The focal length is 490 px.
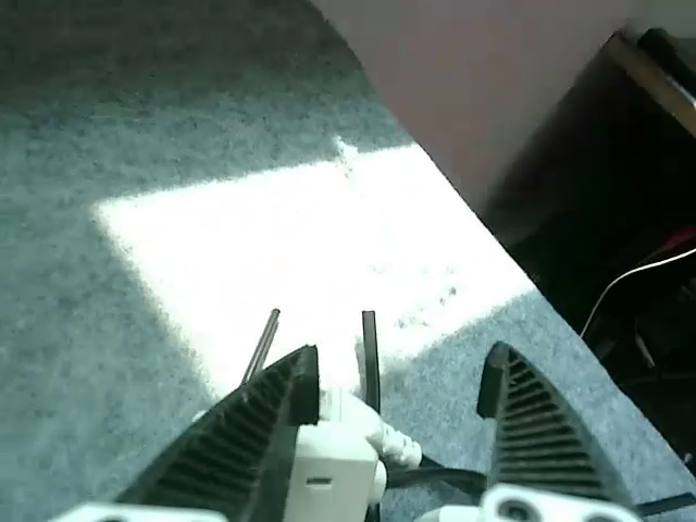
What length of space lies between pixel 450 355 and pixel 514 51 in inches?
18.36

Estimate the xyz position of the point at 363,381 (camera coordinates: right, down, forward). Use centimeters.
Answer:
(0.2, 4.4, 18.0)

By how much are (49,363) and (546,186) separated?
100.0cm

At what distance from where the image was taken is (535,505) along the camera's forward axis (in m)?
0.07

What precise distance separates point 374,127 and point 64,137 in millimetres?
147

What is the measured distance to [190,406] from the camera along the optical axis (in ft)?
0.50

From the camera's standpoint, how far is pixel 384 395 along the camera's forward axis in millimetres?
180

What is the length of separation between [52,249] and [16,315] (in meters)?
0.03

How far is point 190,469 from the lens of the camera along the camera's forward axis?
85 millimetres

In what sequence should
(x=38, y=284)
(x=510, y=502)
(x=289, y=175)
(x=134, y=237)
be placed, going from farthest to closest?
(x=289, y=175)
(x=134, y=237)
(x=38, y=284)
(x=510, y=502)

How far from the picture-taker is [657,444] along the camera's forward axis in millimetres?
219

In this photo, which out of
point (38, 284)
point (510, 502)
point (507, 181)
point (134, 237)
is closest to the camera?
point (510, 502)

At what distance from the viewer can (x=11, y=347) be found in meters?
0.14

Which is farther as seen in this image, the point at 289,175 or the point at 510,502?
the point at 289,175

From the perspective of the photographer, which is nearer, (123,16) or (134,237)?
(134,237)

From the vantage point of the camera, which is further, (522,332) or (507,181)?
(507,181)

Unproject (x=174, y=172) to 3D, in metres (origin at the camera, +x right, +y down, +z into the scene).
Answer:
(-0.075, -0.036, 0.198)

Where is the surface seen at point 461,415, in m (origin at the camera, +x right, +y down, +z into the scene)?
(0.039, 0.059, 0.188)

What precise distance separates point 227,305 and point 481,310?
113 millimetres

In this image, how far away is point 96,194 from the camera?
0.18 meters

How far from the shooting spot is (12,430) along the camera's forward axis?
5.12 inches

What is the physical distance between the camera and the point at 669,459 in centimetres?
21.7

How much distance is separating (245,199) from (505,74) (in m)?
0.48
